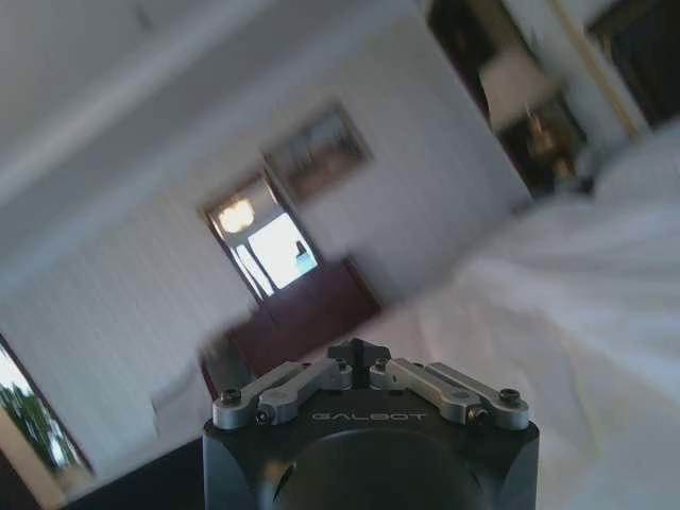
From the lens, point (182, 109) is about 314.1 centimeters away.
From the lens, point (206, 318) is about 375.3 centimeters away.
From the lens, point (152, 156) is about 350.8 centimeters away.
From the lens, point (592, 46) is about 183.1 centimeters away.
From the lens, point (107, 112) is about 264.7 centimeters away.
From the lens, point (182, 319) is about 377.0 centimeters away.
